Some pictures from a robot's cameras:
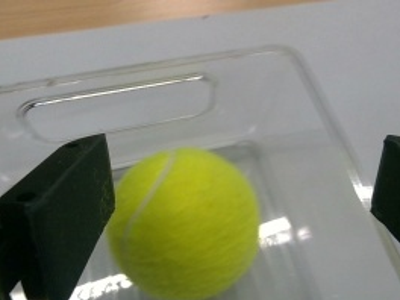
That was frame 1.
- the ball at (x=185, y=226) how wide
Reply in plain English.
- Something like 2.4 inches.
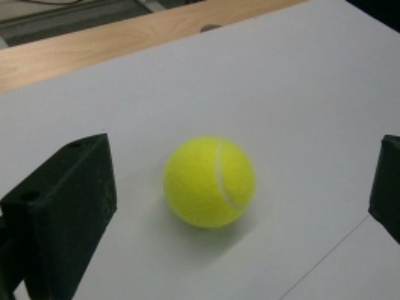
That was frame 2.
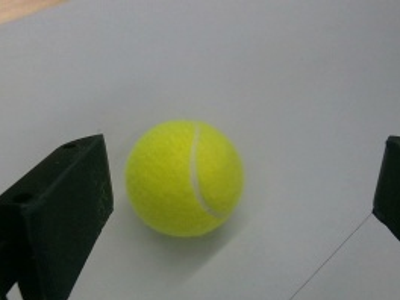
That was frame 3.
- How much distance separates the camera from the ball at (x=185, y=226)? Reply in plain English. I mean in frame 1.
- The depth is 4.7 inches.
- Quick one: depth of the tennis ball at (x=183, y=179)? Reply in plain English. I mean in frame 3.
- It's 6.3 inches away.
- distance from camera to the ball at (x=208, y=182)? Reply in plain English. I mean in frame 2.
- Estimated at 8.3 inches.
